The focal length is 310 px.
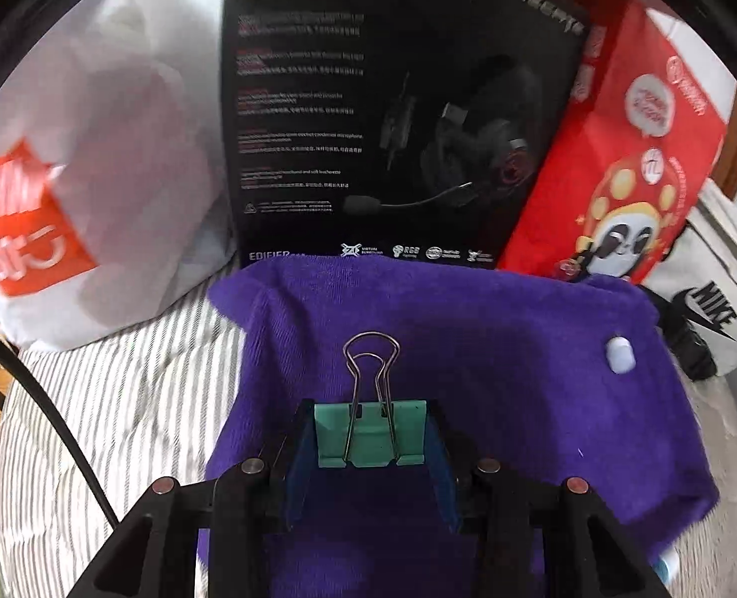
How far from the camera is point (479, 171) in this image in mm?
180

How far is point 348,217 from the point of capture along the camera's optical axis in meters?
0.194

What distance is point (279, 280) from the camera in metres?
0.164

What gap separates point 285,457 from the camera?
0.251 feet

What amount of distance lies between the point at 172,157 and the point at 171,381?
0.127 m

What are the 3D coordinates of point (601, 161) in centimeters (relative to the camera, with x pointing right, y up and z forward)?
(16.7, 10.5, 15.8)

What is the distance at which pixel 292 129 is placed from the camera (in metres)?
0.146

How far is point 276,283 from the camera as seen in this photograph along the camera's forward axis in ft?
0.529

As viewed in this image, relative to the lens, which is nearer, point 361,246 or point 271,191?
point 271,191

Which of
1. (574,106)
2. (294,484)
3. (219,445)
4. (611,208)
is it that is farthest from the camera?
(611,208)

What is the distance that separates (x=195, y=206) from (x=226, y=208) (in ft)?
0.094

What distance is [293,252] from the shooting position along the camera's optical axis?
206 millimetres

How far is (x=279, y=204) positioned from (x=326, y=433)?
0.137m

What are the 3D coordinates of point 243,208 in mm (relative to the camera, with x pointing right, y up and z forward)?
(-78, 58, 176)

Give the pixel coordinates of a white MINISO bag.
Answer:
[99, 193]

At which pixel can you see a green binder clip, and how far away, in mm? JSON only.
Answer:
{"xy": [371, 434], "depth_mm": 103}

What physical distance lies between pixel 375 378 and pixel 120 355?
0.172 m

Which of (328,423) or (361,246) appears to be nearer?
(328,423)

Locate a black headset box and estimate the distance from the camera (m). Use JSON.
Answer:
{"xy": [389, 123], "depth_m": 0.151}

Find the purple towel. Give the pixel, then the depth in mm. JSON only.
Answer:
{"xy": [474, 342], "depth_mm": 188}

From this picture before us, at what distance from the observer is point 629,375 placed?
0.188 meters
